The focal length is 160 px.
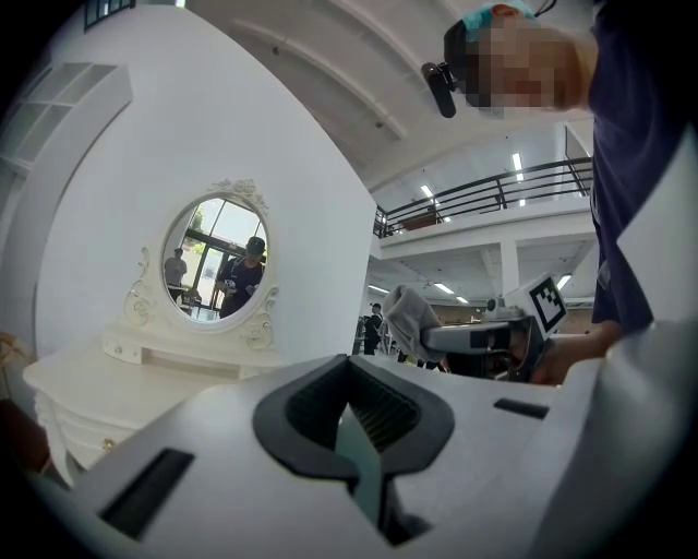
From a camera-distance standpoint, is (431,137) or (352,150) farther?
(352,150)

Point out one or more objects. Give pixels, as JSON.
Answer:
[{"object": "oval mirror", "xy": [217, 262]}]

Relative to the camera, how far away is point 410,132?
3741 mm

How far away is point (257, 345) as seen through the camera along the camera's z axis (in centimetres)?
66.3

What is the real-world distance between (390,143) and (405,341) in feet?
18.545

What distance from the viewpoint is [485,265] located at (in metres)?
2.758

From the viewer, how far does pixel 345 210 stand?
1073mm

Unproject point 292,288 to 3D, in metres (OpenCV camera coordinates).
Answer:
(-0.280, 0.066, 0.813)

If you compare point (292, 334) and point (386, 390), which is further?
point (292, 334)

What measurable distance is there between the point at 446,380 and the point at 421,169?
5.562 meters

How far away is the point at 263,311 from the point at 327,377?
725mm

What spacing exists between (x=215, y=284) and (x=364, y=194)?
1.164 meters

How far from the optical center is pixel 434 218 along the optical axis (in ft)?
9.908

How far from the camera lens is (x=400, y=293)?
200mm

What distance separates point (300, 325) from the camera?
0.829 meters

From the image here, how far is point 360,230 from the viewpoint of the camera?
1.168 meters

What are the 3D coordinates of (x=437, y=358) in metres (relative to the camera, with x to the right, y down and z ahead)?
(0.117, 0.108, 0.185)

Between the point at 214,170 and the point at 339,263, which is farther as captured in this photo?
the point at 339,263
